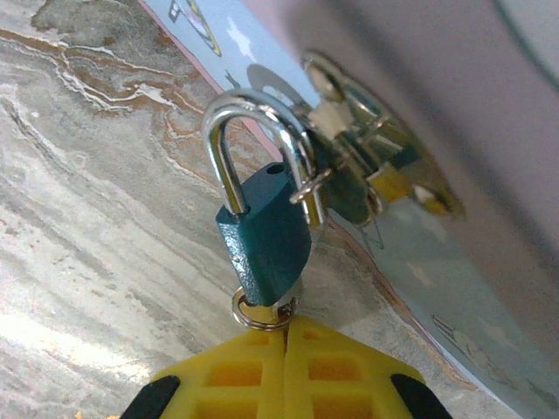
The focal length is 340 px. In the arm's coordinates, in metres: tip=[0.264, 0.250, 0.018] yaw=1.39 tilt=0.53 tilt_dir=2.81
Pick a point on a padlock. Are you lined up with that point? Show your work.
Padlock: at (264, 236)
Going straight down, the gripper lands at: (283, 334)
Gap right in the picture ≈ -0.006 m
Gap up in the picture ≈ 0.028 m
Picture right, in the arm's axes = (cos(yaw), sin(yaw)) = (cos(1.39), sin(1.39)) = (0.180, 0.984)
Picture up, in the arm's axes = (-sin(yaw), cos(yaw)) = (-0.984, 0.180)
Move = gap right * picture right + gap up * picture up = -0.006 * (0.180, 0.984) + 0.028 * (-0.984, 0.180) = (-0.029, -0.001) m
Target = tip + move = (0.264, 0.250) + (-0.029, -0.001) = (0.235, 0.249) m
Length of the move = sqrt((-0.029)^2 + (-0.001)^2) = 0.029 m
Lined up (within 0.02 m)? 0.029 >= 0.02, so no
